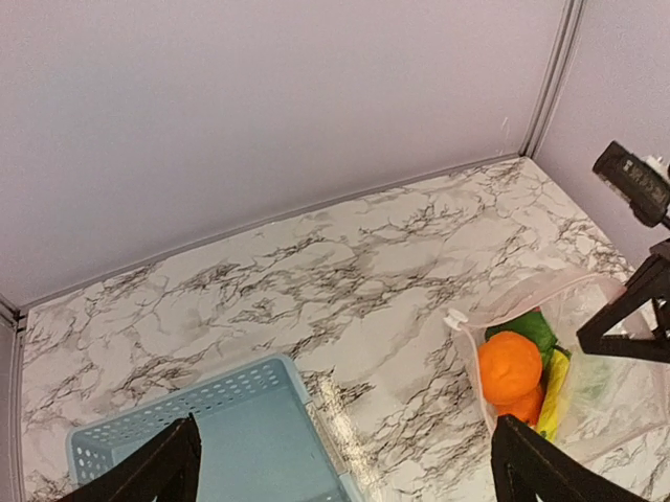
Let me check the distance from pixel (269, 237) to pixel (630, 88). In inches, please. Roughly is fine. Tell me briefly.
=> Between pixel (269, 237) and pixel (630, 88), the distance is 28 inches.
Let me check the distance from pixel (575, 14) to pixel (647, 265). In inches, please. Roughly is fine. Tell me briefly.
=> Between pixel (575, 14) and pixel (647, 265), the distance is 24 inches.
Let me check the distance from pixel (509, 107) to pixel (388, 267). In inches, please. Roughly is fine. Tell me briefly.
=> Between pixel (509, 107) and pixel (388, 267), the distance is 17 inches.
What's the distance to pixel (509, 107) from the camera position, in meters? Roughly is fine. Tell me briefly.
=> Looking through the camera, pixel (509, 107) is about 0.63 meters away.
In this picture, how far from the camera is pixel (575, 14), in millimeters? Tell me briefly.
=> Looking through the camera, pixel (575, 14) is about 465 millimeters away.
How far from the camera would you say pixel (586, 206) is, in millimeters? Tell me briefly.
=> From the lens, pixel (586, 206) is about 643 millimeters away.
